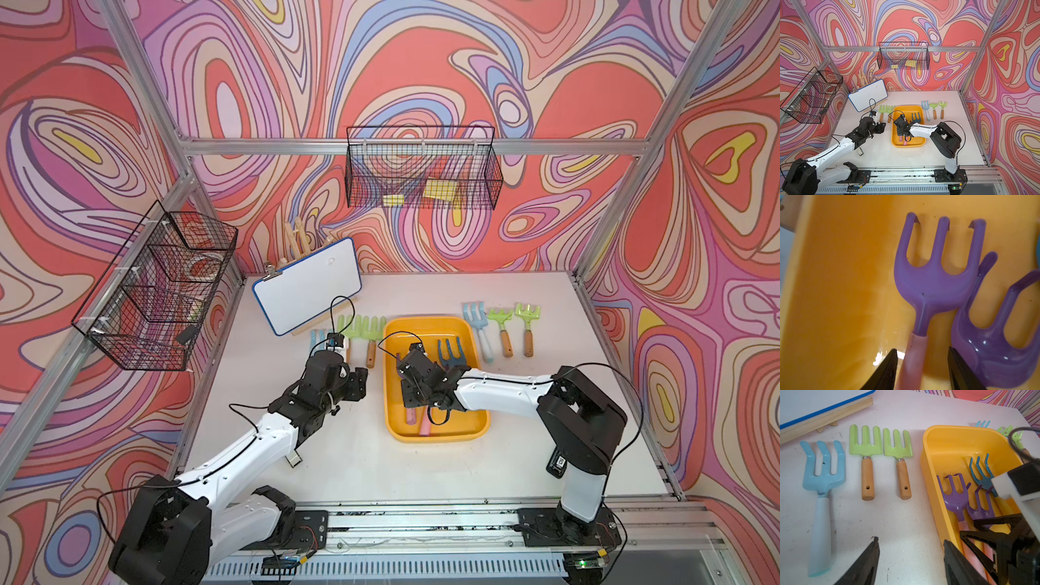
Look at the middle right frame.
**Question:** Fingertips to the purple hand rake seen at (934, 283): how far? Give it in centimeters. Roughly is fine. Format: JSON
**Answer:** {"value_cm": 6}

